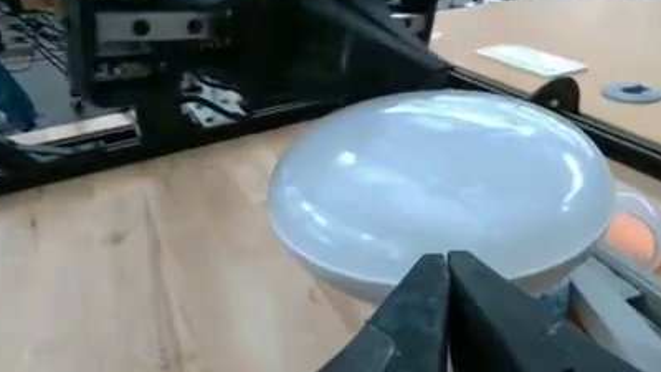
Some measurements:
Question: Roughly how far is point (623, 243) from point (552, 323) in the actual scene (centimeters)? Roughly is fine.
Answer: 30 centimeters

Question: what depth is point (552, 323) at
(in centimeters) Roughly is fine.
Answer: 7 centimeters

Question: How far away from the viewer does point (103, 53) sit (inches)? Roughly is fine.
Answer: 8 inches

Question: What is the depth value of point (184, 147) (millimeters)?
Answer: 608 millimeters

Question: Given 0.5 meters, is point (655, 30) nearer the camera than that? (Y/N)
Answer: N

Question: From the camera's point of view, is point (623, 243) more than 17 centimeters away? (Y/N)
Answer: Y

